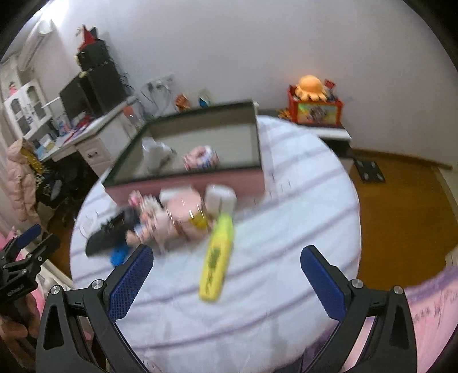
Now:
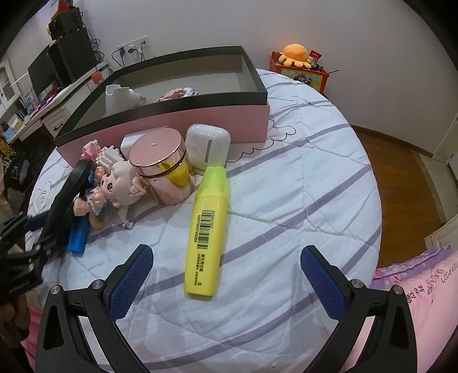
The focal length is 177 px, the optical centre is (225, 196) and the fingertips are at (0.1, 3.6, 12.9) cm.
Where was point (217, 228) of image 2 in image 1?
[222, 257]
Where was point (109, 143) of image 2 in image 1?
[148, 192]
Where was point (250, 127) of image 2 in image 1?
[251, 187]
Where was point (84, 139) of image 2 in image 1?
[128, 187]
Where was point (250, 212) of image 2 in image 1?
[246, 248]
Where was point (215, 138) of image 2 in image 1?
[225, 197]
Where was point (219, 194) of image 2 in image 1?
[226, 236]
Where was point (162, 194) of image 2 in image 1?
[188, 234]
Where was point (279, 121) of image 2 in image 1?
[278, 176]
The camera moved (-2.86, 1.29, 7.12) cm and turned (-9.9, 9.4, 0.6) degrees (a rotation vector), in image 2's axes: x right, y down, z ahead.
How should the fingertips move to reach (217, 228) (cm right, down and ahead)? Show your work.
Same point in image 1: (222, 257)
Lens distortion: small
Corrected for the turn = (222, 257) rotated by (9.9, -9.4, -0.6) degrees = (194, 225)
Disparity in x = 194 - 217 = -23 px
Pixels from centre = 194 - 225 = -31 px
Depth = (focal length * move right - pixels from centre * move ahead) / disparity = (177 * (-2.86) - (-31) * 7.12) / (-23) = (-506.22 - (-220.72)) / (-23) = -285.5 / (-23) = 12.4 cm
Right of the camera = (x - centre x) * depth / focal length = (217 - 225) * 12.4 / 177 = -0.6 cm
Down from the camera = (y - centre y) * depth / focal length = (228 - 196) * 12.4 / 177 = 2.2 cm
From the fingertips = (right, down, depth) - fingertips = (-0.6, 2.2, 12.4) - (0.1, 3.6, 12.9) = (-0.7, -1.4, -0.5) cm
Would the fingertips close on that exact spot? maybe
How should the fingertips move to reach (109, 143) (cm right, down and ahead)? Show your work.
Same point in image 1: (148, 192)
Lens distortion: too large to triangulate
Estimated depth ≈ 16.7 cm
Right of the camera ≈ -13.5 cm
Down from the camera ≈ -6.3 cm
From the fingertips = (right, down, depth) - fingertips = (-13.5, -6.3, 16.7) - (0.1, 3.6, 12.9) = (-13.6, -9.9, 3.8) cm
Would the fingertips close on that exact spot? no
